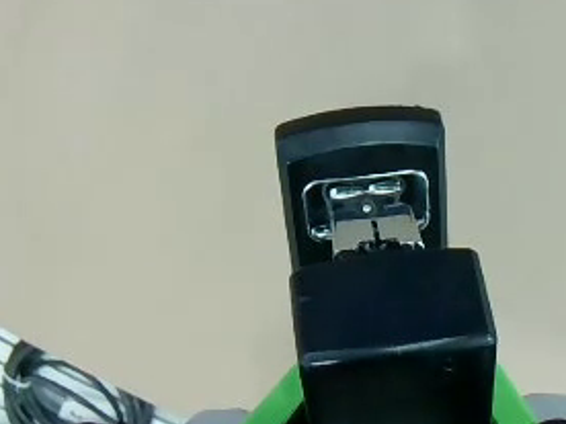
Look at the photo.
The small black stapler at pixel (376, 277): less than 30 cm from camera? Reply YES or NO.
YES.

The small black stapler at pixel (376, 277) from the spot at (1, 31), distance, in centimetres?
About 34.2 cm.

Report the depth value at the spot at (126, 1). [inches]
About 14.6 in.

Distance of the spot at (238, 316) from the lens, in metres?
About 0.454 m.

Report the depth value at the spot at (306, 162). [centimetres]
About 13.1 cm.

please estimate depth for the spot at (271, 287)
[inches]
About 17.4 in.

